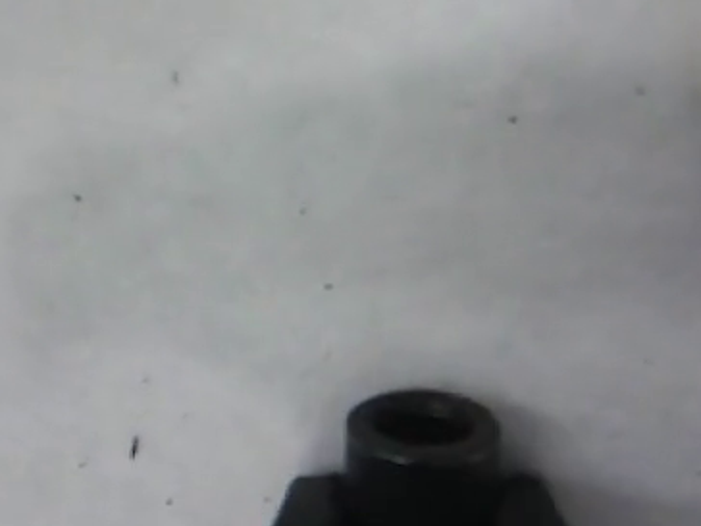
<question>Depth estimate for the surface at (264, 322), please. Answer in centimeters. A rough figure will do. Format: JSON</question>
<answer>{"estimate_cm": 12}</answer>
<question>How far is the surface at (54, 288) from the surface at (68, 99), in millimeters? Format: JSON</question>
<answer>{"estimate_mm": 24}</answer>
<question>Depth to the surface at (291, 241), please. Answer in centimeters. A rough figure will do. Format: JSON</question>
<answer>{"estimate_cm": 11}</answer>
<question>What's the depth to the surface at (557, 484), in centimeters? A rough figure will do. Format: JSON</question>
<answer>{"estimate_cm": 12}</answer>
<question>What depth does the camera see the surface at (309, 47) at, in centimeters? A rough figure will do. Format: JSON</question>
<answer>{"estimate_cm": 10}</answer>
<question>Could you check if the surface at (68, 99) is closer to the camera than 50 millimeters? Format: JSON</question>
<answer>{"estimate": false}</answer>
